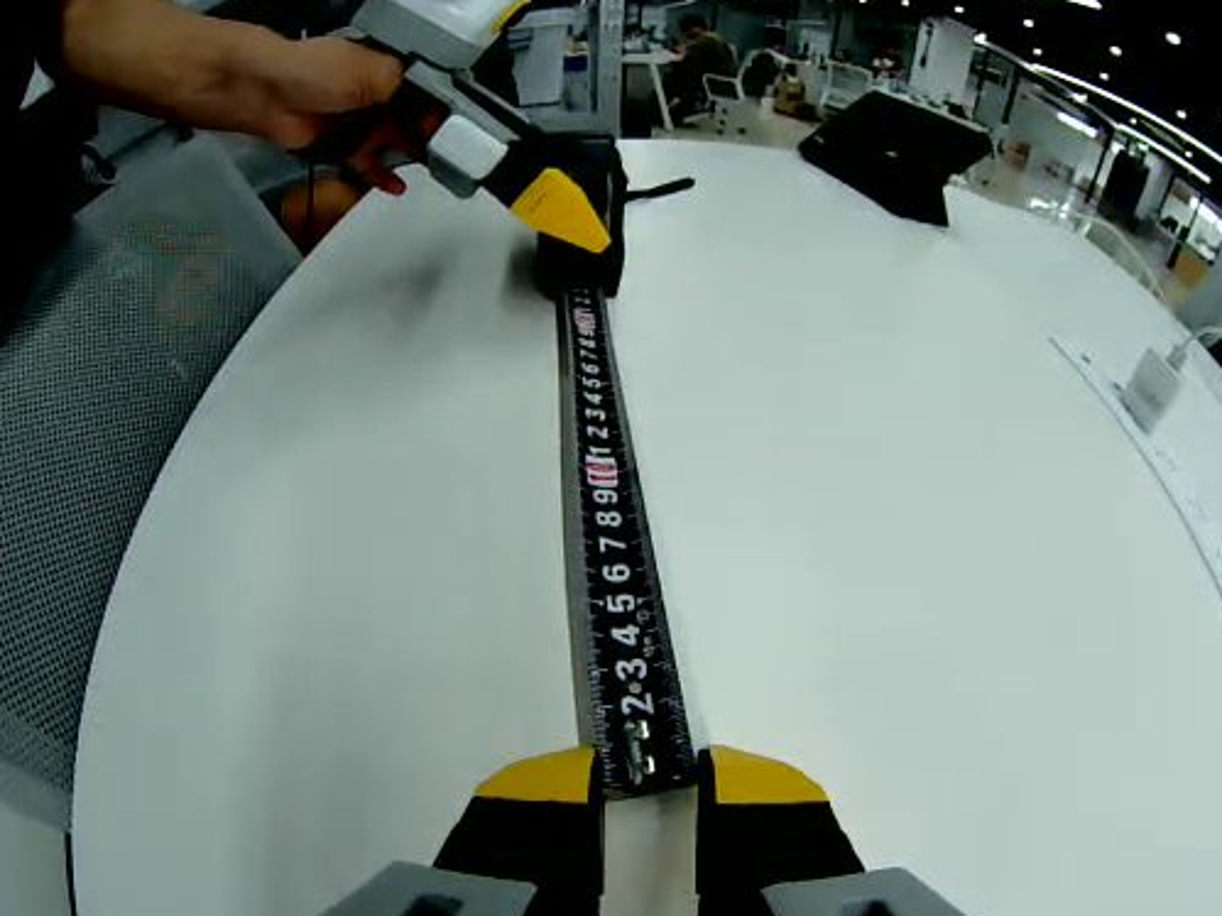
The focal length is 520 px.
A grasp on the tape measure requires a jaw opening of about 2.4 centimetres.
